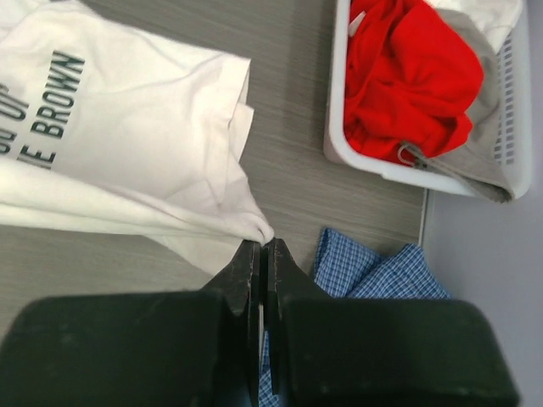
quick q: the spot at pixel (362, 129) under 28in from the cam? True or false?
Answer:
true
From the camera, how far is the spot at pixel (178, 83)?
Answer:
roughly 15.1in
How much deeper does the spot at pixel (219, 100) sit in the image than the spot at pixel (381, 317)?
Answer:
roughly 14.0in
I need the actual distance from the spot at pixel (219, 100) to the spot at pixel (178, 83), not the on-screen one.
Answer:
roughly 2.0in
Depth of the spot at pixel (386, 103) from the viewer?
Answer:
roughly 13.5in
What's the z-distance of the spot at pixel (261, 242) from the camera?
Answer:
roughly 5.2in
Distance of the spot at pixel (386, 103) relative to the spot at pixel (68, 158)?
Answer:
roughly 13.2in
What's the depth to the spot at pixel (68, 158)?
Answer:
roughly 13.5in
